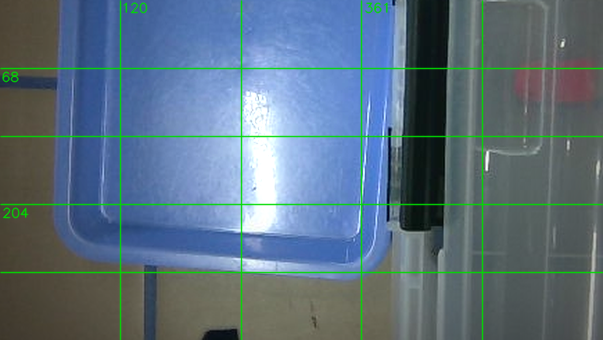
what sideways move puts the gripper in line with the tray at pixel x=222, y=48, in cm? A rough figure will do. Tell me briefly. Roughly 15cm to the left.
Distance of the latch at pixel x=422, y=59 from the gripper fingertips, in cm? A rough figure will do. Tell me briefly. Approximately 20cm.
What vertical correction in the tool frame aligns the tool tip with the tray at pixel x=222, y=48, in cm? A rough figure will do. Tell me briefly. Estimate: 6cm up.
